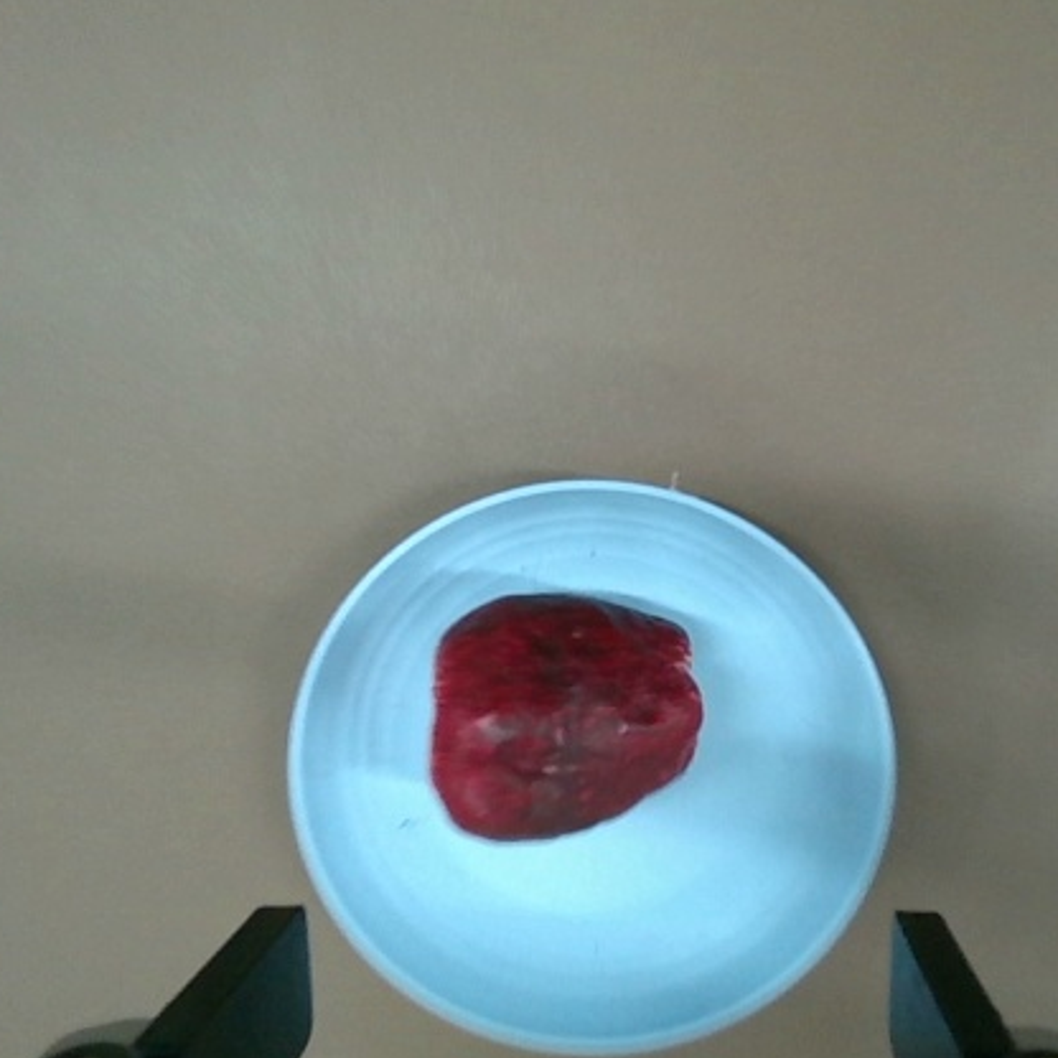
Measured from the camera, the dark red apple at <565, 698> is 27.2 centimetres away.
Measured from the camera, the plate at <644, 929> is 35.7 centimetres away.
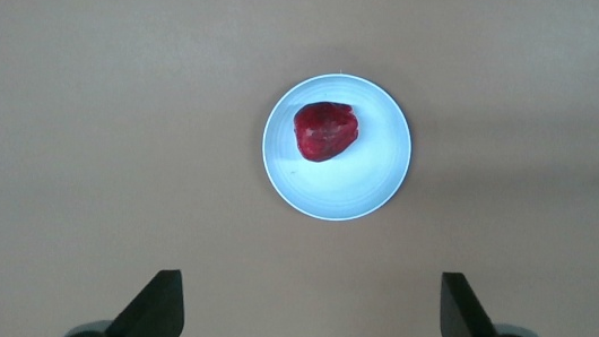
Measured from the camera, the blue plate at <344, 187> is 61.6 centimetres away.
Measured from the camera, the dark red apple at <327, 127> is 53.6 centimetres away.
